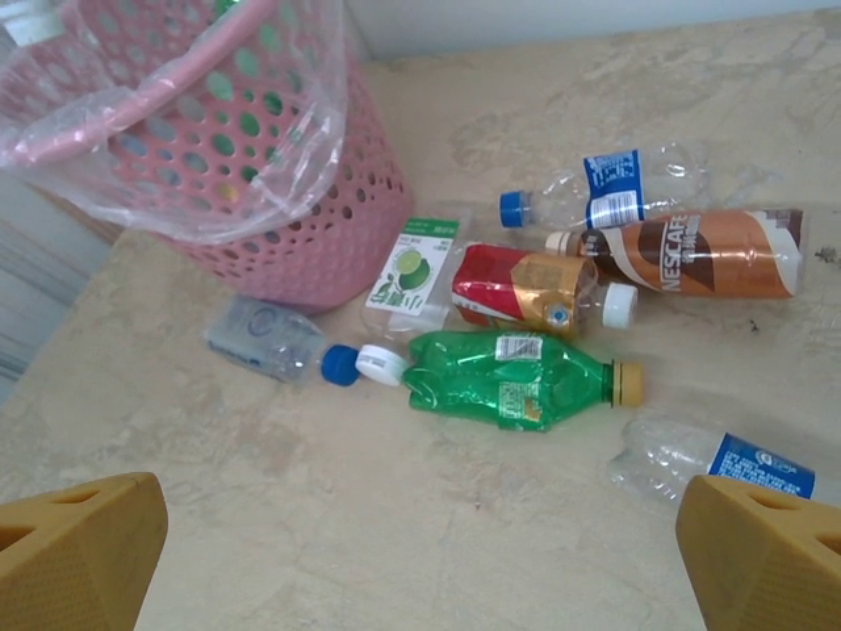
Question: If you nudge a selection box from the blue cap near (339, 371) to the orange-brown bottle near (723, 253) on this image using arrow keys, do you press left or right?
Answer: right

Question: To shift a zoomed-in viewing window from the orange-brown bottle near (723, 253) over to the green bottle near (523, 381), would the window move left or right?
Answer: left

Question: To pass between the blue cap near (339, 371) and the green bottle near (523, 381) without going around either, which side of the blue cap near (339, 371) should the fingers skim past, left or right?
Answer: right

